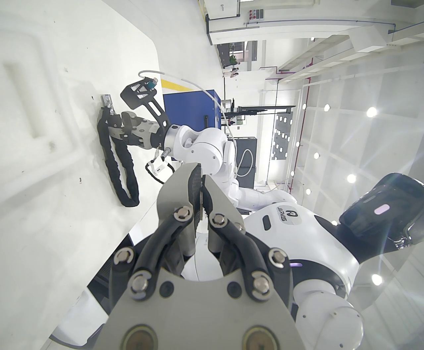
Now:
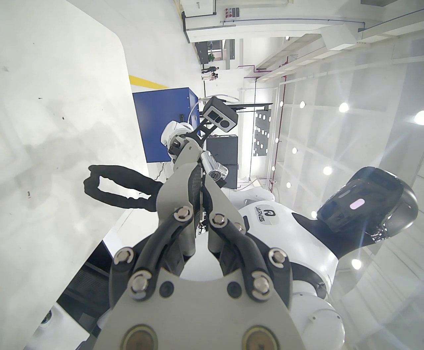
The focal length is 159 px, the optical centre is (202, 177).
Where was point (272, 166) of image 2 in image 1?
[291, 171]
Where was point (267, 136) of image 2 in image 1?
[287, 140]
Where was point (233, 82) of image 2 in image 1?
[254, 84]
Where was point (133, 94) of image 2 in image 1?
[164, 95]
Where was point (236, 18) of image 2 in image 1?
[259, 19]
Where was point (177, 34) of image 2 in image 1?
[200, 37]
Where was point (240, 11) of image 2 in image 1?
[264, 12]
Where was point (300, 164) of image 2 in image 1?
[321, 170]
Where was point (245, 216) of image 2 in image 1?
[266, 216]
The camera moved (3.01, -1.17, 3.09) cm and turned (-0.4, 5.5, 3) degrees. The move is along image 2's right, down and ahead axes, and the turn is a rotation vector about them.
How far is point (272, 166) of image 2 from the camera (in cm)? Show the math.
Same point in image 1: (291, 171)
Lens distortion: small
With the camera's turn undone = (291, 171) rotated by (0.4, -5.5, -3) degrees = (272, 166)
Parallax in x = 272 − 272 = 0 px, too small to triangulate
Depth ≈ 715.6 cm
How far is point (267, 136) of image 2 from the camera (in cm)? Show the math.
Same point in image 1: (287, 140)
Lens distortion: small
With the camera's turn undone = (287, 140) rotated by (0.4, -5.5, -3) degrees = (266, 137)
Parallax in x = 266 − 267 = -1 px, too small to triangulate
Depth ≈ 678.9 cm
